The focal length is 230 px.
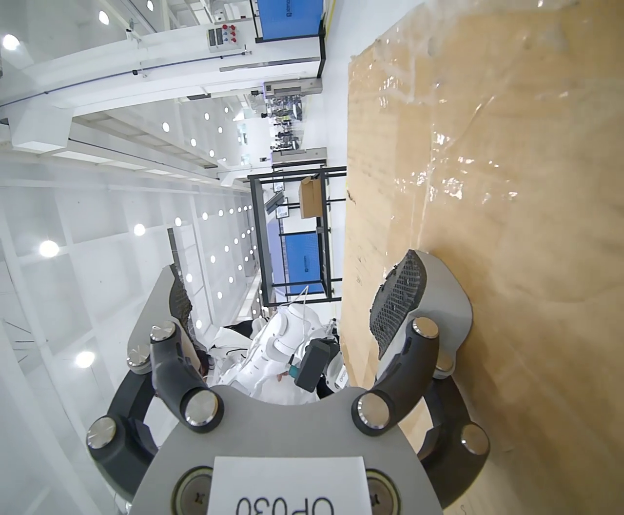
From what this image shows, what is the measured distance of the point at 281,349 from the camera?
18.80 inches

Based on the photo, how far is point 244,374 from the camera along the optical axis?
53.0cm

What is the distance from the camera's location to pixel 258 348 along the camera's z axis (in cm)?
51.0
